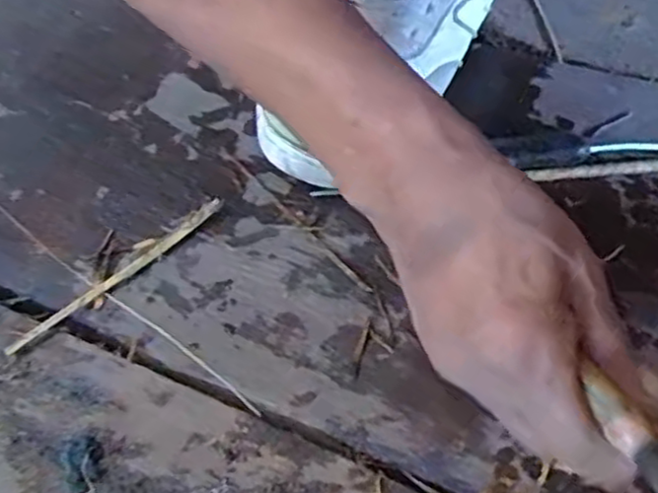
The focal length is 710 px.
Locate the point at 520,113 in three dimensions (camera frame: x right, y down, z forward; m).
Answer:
(0.106, -0.073, 0.390)

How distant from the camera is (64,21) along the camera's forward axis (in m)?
0.46

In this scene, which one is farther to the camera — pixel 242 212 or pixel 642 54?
pixel 642 54

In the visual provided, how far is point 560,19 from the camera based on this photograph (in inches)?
17.15

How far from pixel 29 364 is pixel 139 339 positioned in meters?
0.05

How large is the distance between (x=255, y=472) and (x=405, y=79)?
171 mm

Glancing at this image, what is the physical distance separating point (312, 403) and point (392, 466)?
0.04m

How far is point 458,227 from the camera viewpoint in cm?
24.0

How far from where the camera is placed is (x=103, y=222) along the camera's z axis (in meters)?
0.37

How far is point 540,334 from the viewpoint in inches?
8.75

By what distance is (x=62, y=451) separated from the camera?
0.995 ft

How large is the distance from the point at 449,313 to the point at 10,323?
0.712 ft

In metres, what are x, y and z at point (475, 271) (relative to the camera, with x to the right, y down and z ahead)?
(0.048, 0.008, 0.232)

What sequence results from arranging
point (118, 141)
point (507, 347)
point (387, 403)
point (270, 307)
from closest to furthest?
point (507, 347) → point (387, 403) → point (270, 307) → point (118, 141)

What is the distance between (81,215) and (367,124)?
188 mm

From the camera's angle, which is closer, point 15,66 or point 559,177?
point 559,177

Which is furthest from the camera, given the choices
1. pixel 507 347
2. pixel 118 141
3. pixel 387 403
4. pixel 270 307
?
pixel 118 141

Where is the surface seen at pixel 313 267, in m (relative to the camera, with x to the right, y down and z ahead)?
(-0.008, 0.010, 0.347)

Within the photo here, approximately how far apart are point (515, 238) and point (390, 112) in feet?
0.21

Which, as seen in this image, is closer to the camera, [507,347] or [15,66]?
[507,347]

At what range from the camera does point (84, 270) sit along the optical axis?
1.160ft

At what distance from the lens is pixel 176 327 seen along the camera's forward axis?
13.15 inches

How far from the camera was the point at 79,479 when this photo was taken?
29.3 cm
